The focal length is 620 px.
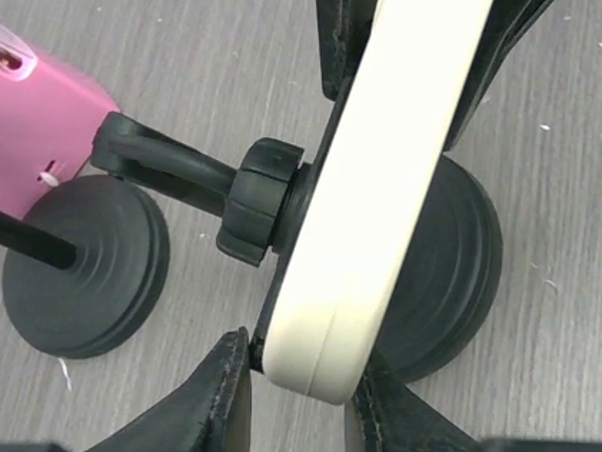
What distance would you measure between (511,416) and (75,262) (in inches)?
9.80

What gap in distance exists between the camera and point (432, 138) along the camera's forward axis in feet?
0.287

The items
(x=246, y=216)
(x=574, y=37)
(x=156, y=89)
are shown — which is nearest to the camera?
(x=246, y=216)

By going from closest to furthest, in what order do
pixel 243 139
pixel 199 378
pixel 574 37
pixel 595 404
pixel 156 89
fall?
pixel 199 378
pixel 595 404
pixel 574 37
pixel 243 139
pixel 156 89

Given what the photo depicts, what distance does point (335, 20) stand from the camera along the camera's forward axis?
0.482 feet

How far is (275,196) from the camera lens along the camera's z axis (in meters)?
0.145

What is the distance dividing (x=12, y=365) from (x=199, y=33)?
0.785 ft

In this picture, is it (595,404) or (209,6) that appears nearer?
(595,404)

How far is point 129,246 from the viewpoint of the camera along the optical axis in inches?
13.81

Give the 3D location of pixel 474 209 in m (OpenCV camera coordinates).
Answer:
(0.080, -0.007, 0.288)

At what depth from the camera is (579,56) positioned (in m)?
0.309

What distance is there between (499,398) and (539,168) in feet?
0.364

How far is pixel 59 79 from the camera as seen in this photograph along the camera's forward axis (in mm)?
370

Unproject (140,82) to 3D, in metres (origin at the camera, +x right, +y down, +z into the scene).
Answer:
(-0.105, -0.093, 0.413)

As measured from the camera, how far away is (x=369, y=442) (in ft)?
0.273

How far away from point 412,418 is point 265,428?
226 mm

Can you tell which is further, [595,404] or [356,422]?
[595,404]

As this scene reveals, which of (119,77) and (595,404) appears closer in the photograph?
(595,404)

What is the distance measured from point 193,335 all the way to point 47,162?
150 mm

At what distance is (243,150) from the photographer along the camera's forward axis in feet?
1.194

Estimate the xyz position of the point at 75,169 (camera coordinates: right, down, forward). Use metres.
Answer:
(-0.146, -0.036, 0.403)

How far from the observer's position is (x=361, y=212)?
0.294 feet

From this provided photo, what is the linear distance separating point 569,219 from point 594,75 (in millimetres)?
75
